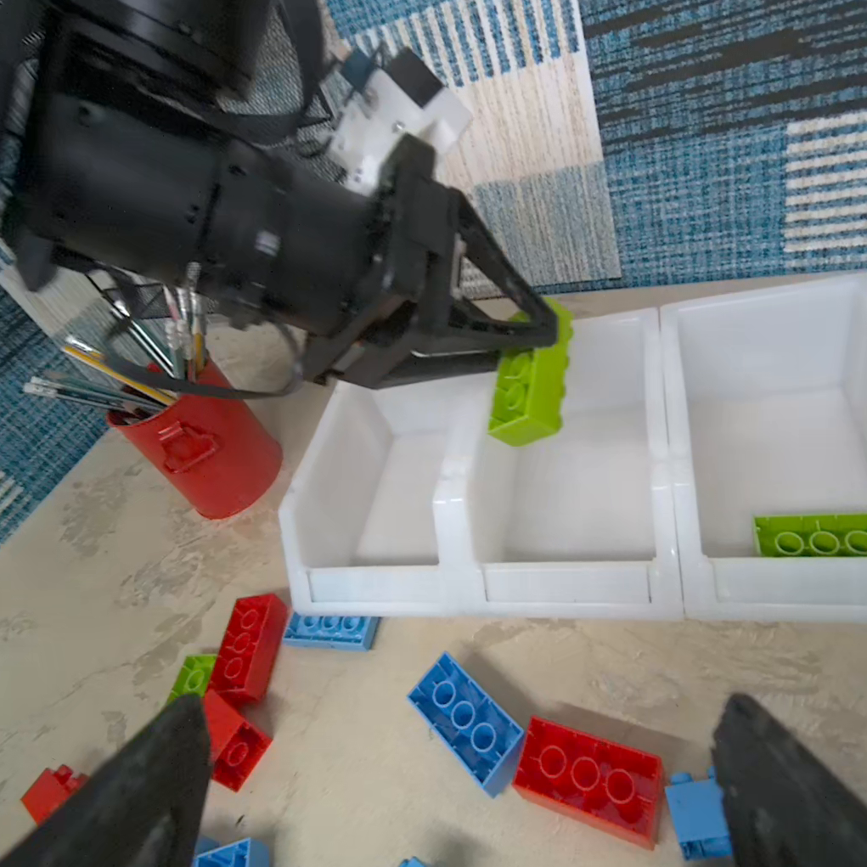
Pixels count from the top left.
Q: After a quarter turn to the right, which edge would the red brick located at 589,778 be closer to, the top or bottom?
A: Bottom.
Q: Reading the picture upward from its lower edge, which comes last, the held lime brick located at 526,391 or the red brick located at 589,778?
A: The held lime brick.
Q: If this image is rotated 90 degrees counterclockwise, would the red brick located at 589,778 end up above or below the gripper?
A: Above.
